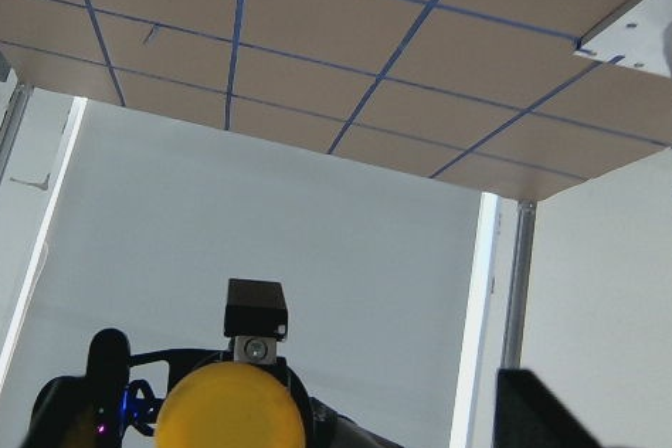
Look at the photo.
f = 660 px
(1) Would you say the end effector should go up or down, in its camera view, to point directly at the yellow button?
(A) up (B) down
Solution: (B)
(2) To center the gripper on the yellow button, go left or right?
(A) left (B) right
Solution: (A)
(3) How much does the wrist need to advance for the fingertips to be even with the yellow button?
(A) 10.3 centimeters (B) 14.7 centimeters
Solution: (B)
